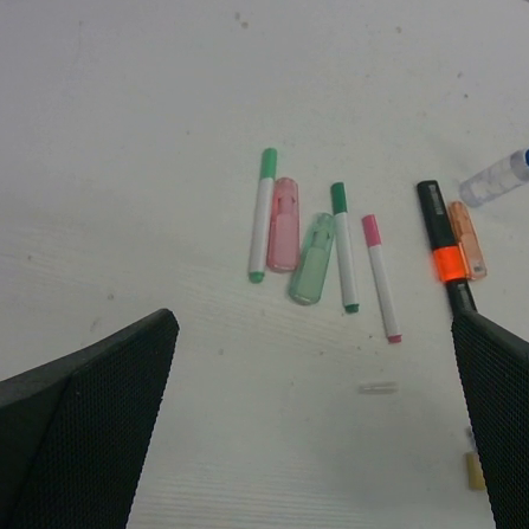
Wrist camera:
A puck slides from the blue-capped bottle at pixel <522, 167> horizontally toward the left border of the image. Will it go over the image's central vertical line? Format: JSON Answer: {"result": "yes"}
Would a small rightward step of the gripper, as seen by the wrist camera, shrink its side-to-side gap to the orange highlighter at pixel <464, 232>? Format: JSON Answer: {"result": "yes"}
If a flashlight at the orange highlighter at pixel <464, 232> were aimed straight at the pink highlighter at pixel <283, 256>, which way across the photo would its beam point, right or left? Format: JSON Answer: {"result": "left"}
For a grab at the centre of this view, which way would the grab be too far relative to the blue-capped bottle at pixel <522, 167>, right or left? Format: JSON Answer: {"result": "left"}
